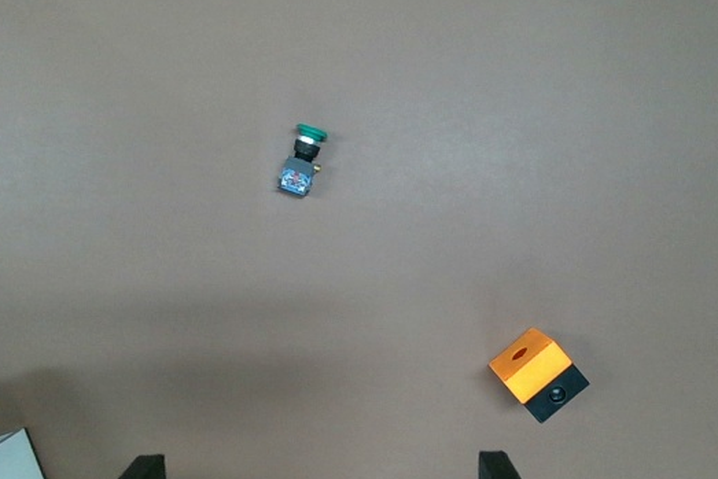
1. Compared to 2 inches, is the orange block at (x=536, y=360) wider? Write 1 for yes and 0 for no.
1
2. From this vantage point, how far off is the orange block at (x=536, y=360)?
58.1 centimetres
